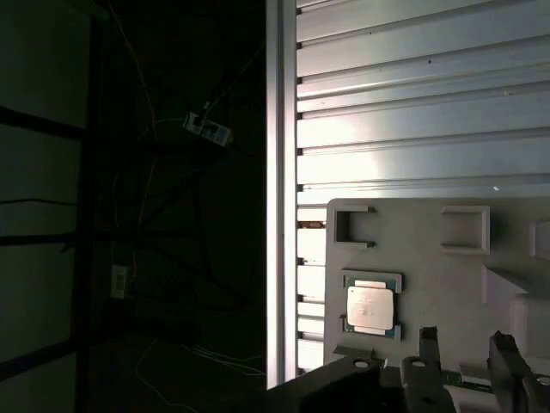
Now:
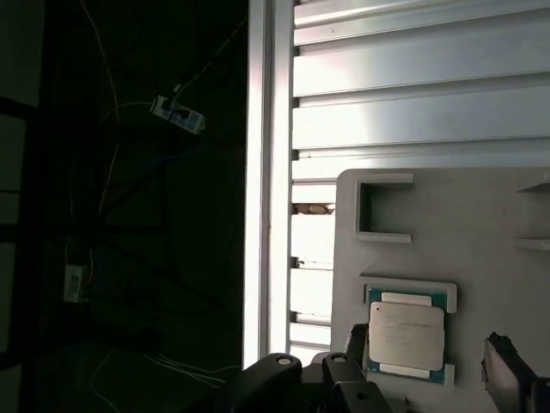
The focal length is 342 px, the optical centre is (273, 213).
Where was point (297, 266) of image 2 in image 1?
[303, 263]
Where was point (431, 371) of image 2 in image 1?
[386, 330]
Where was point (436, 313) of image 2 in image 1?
[389, 293]
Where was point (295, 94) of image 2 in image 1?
[298, 146]
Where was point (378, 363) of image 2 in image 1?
[353, 326]
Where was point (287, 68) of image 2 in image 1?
[293, 128]
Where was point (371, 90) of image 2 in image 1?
[350, 144]
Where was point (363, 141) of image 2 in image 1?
[345, 179]
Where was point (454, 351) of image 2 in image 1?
[400, 317]
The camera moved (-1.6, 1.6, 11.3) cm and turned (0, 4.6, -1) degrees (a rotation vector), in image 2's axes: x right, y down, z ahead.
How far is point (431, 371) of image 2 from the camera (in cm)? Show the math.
Same point in image 1: (386, 330)
Lens distortion: small
With the camera's turn undone = (386, 330) rotated by (0, -4.6, 1) degrees = (354, 329)
Disparity in x = 354 - 431 = -77 px
Pixels from centre = 354 - 273 = 81 px
Depth = (focal length * move right - pixels from centre * move ahead) / disparity = (342 * (-1.6) - 81 * 11.3) / (-77) = (-547.2 - 915.3) / (-77) = -1462.5 / (-77) = 19.0 cm
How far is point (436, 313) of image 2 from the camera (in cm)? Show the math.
Same point in image 1: (389, 293)
Lens distortion: small
With the camera's turn undone = (389, 293) rotated by (0, -4.6, 1) degrees = (358, 293)
Disparity in x = 358 - 436 = -78 px
Pixels from centre = 358 - 273 = 85 px
Depth = (focal length * move right - pixels from centre * move ahead) / disparity = (342 * (-1.6) - 85 * 11.3) / (-78) = (-547.2 - 960.5) / (-78) = -1507.7 / (-78) = 19.3 cm
